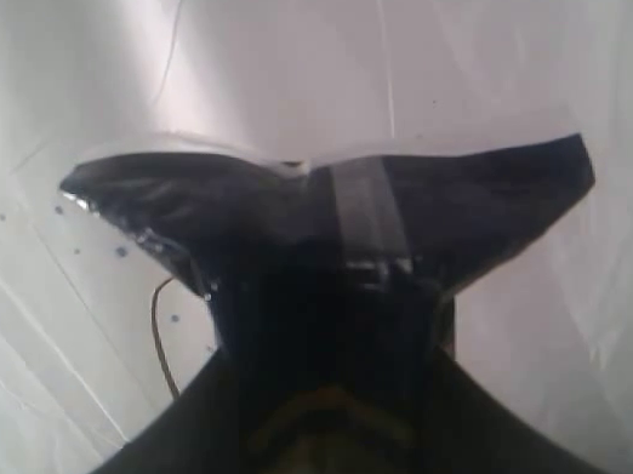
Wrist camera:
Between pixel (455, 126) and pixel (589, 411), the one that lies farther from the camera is pixel (589, 411).
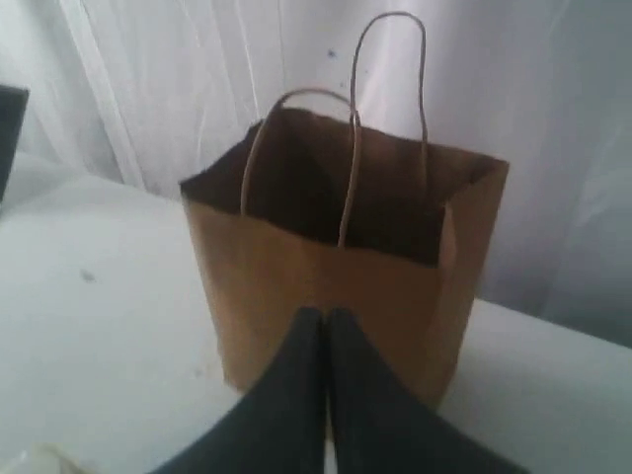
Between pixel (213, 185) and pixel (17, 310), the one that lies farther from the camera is pixel (17, 310).
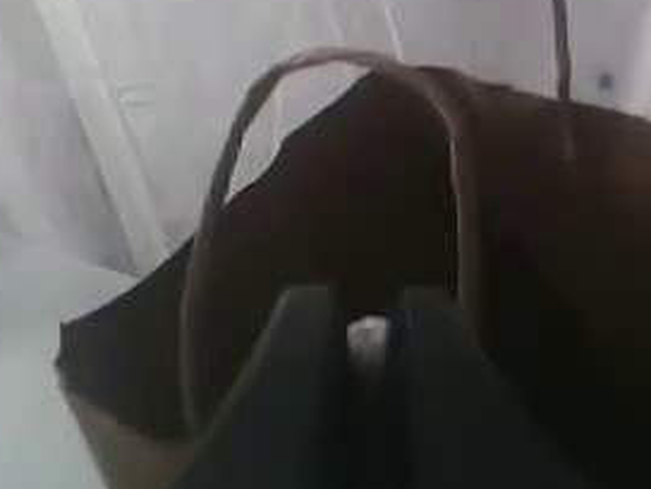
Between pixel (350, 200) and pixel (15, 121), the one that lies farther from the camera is pixel (15, 121).
